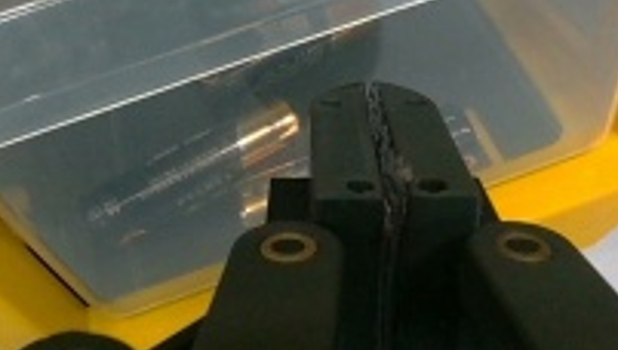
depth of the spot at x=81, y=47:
0.08 m.
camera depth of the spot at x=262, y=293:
0.07 m.
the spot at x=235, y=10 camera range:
0.08 m.
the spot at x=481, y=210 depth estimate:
0.08 m.
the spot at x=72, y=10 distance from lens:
0.07 m.
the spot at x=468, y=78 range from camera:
0.11 m.
